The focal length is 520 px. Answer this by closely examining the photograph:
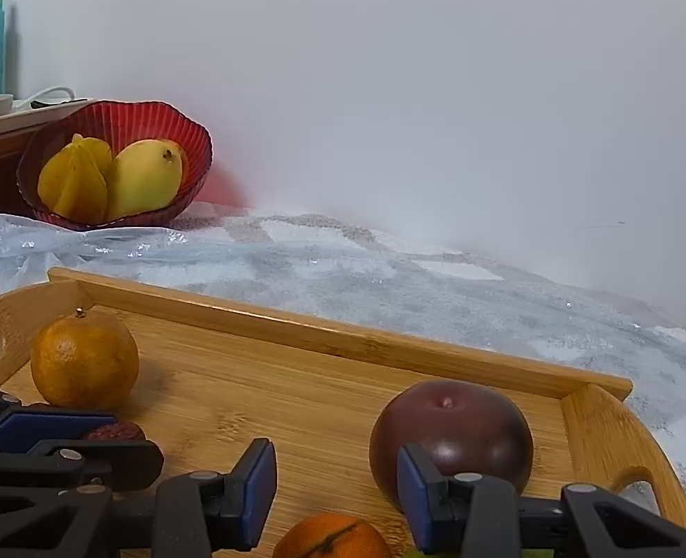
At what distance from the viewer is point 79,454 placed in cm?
13.8

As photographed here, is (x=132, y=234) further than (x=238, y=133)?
No

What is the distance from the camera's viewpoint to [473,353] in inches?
11.16

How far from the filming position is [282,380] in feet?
0.882

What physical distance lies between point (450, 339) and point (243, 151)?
40.3 cm

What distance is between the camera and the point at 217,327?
0.999 ft

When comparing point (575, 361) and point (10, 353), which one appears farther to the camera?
point (575, 361)

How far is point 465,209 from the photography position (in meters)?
0.593

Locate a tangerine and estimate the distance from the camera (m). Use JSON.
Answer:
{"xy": [331, 552], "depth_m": 0.140}

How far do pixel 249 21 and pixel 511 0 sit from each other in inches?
12.08

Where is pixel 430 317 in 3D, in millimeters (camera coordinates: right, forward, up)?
(65, 381, -28)

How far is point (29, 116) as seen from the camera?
0.527 metres

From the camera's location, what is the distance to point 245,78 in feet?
1.979

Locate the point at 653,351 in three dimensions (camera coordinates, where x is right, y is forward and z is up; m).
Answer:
(0.264, 0.382, -0.056)

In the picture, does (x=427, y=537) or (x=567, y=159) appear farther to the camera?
(x=567, y=159)

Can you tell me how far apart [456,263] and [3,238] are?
0.447 m

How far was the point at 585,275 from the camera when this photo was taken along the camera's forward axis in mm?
579

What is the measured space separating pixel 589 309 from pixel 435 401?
0.315m
